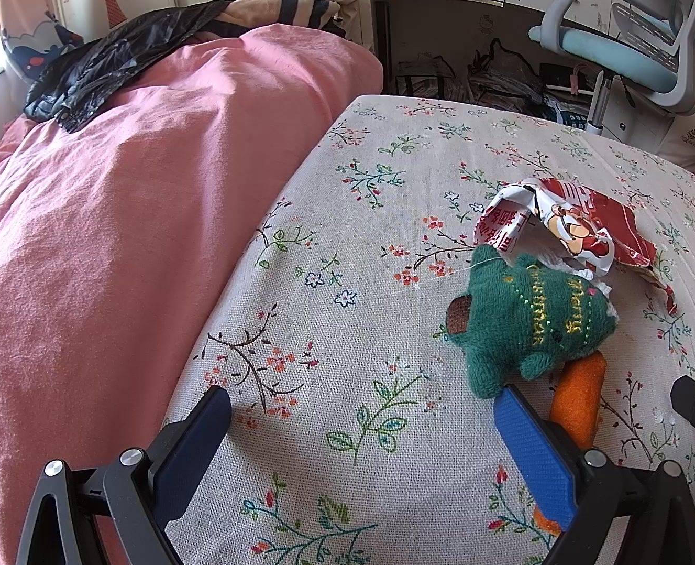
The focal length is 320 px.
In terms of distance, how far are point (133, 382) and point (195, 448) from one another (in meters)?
0.056

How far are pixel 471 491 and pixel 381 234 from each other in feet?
0.418

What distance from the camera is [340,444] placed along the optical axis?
102 mm

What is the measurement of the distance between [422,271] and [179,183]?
15.3cm

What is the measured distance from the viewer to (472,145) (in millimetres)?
230

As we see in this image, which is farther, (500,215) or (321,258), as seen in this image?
(321,258)

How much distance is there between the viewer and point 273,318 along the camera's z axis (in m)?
0.138

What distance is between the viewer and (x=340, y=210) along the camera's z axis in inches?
7.18

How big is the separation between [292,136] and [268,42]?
0.245 metres

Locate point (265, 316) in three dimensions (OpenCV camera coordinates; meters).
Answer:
(-0.036, 0.015, 0.139)

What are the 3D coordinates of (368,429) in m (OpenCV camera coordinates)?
(0.007, 0.051, 0.105)

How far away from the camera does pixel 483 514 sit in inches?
3.16

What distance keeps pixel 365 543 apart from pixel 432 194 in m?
0.183

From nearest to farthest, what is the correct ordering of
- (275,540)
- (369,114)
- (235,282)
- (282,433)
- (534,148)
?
(275,540) < (282,433) < (235,282) < (534,148) < (369,114)

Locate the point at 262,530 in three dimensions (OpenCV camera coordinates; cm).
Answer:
(-2.9, 8.2, 8.2)

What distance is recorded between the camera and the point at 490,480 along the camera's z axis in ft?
0.289

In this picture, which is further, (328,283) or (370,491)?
(328,283)

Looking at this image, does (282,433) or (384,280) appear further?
(384,280)

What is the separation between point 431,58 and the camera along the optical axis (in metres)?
1.203

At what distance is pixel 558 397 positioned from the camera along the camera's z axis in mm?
93

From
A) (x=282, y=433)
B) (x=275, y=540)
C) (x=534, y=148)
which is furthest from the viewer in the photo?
(x=534, y=148)

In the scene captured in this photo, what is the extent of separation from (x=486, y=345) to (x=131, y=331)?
0.146m

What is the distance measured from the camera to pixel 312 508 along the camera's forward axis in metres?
0.087
